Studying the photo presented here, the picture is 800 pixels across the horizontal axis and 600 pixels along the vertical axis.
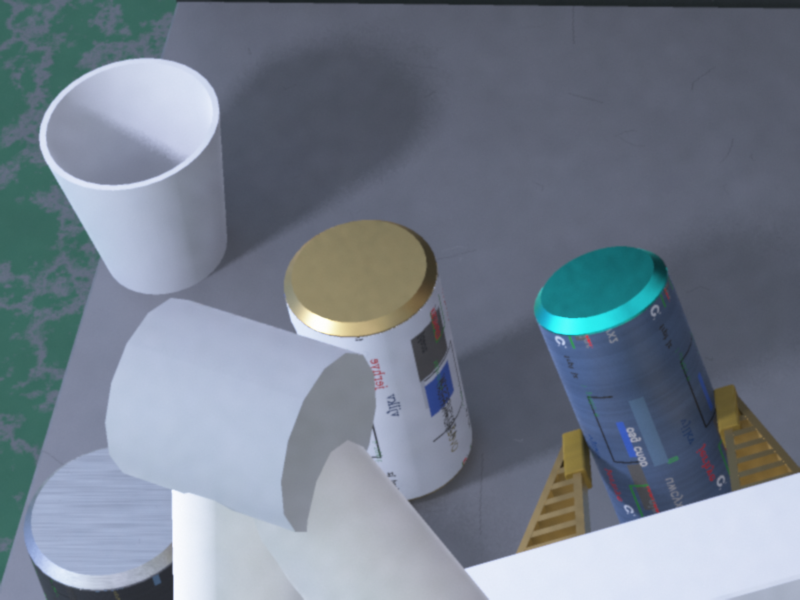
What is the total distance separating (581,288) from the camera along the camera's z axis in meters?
1.221

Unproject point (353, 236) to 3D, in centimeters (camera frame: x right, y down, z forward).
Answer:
(-2.0, -2.7, 138.4)

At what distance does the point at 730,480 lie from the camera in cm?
119.8

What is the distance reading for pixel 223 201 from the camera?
1.536 metres

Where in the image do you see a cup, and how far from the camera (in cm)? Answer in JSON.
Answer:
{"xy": [135, 145], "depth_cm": 155.7}

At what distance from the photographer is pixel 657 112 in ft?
5.173

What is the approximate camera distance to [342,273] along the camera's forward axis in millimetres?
1371

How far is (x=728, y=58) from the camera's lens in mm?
1594

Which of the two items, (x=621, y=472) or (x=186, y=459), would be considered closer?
(x=186, y=459)

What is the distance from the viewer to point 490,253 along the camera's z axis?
1532 mm

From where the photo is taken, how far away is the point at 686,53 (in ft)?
5.251

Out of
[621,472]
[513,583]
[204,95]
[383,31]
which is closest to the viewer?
[513,583]

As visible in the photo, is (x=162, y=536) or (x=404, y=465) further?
(x=404, y=465)

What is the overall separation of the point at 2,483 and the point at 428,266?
1.116m

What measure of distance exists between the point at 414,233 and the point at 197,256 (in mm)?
181

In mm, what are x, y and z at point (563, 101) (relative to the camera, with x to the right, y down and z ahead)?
(80, -98, 1591)

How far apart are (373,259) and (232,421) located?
467 mm

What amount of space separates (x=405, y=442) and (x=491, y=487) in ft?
0.180
